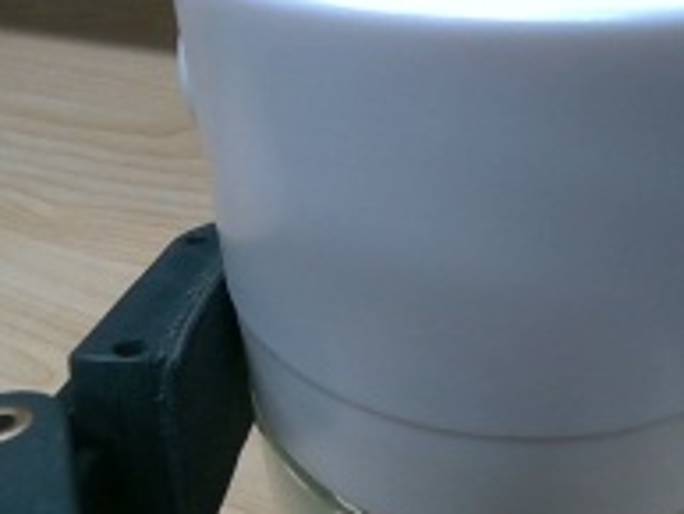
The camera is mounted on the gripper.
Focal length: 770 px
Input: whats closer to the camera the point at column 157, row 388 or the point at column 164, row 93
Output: The point at column 157, row 388
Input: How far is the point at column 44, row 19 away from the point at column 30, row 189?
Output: Around 10.5 inches
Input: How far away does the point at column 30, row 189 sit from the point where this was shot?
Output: Around 15.4 inches
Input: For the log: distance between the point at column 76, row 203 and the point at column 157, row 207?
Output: Around 1.6 inches
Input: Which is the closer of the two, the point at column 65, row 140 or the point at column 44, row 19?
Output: The point at column 65, row 140
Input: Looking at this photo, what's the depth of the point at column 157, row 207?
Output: Around 14.6 inches
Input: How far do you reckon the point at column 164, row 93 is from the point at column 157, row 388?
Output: Around 16.7 inches
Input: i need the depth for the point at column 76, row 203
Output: Around 14.9 inches
